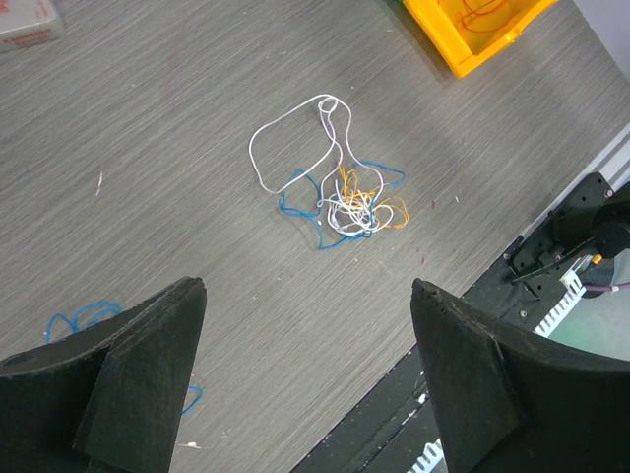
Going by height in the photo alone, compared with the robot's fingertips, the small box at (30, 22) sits higher.
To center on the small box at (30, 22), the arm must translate left.
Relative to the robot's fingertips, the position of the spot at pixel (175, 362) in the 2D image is lower.
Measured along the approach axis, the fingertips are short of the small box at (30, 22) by 32 centimetres.
